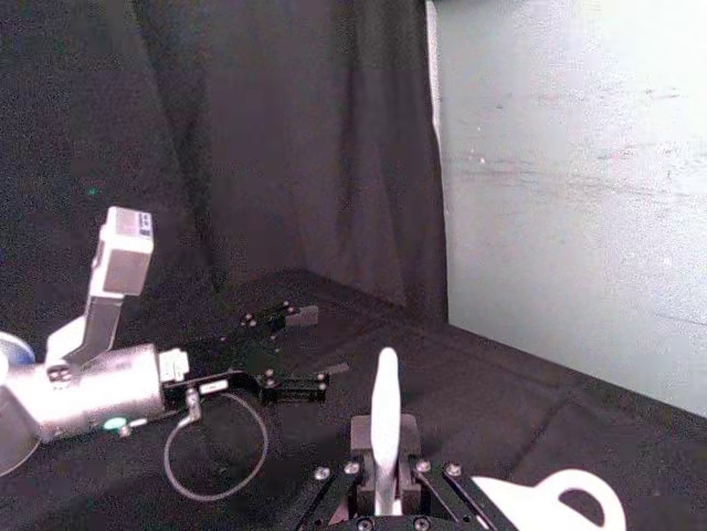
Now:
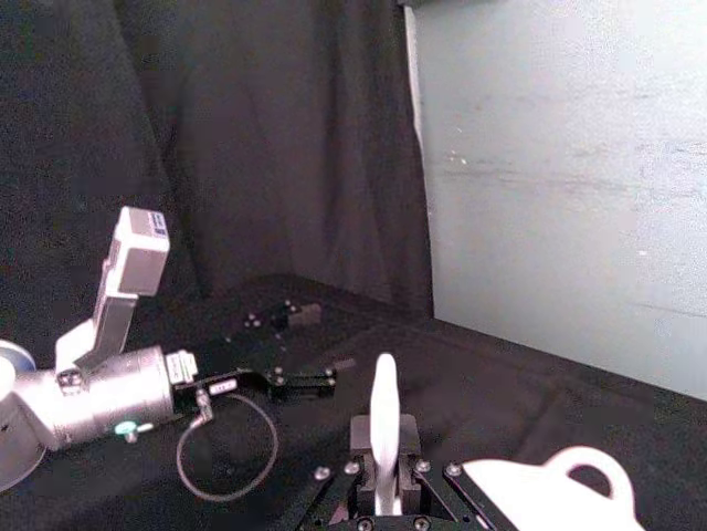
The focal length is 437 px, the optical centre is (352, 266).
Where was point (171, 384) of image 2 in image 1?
[161, 382]
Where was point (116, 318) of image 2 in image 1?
[102, 316]
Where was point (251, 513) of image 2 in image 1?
[238, 514]
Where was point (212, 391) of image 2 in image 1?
[203, 390]
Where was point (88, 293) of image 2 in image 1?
hidden
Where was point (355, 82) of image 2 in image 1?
[373, 78]
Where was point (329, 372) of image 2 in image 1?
[321, 376]
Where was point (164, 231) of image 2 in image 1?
[149, 232]
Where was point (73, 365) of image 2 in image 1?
[62, 361]
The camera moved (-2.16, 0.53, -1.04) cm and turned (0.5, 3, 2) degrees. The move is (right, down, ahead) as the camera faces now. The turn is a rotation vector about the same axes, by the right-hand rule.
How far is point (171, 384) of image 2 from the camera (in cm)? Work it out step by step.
Match in image 1: (161, 382)
Lens distortion: small
Without the rotation = (161, 382) rotated by (-0.5, -3, -2) degrees = (137, 396)
Disparity in x = 137 - 171 = -34 px
Pixels from centre = 137 - 352 = -215 px
Depth = (focal length · move right - pixels from centre · move ahead) / disparity = (437 · (-2.16) - (-215) · (-1.04)) / (-34) = (-943.92 - 223.6) / (-34) = -1167.52 / (-34) = 34.3 cm
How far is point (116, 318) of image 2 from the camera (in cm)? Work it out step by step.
Match in image 1: (102, 316)
Lens distortion: small
Without the rotation = (102, 316) rotated by (-0.5, -3, -2) degrees = (72, 331)
Disparity in x = 72 - 116 = -44 px
Pixels from centre = 72 - 352 = -280 px
Depth = (focal length · move right - pixels from centre · move ahead) / disparity = (437 · (-2.16) - (-280) · (-1.04)) / (-44) = (-943.92 - 291.2) / (-44) = -1235.12 / (-44) = 28.1 cm
